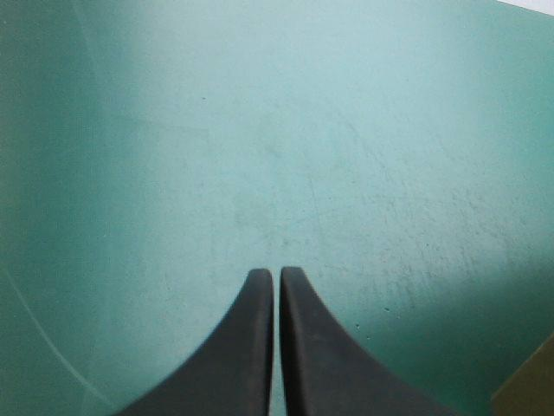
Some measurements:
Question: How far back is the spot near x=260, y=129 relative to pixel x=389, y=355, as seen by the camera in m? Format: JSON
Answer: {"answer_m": 0.062}

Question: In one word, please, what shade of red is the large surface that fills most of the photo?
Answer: Green

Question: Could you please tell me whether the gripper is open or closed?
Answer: Nearly fully closed

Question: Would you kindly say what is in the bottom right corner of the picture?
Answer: It is a plain brown object with a straight edge, only partly in view.

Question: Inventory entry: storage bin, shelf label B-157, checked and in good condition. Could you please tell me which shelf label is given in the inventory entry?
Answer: B-157

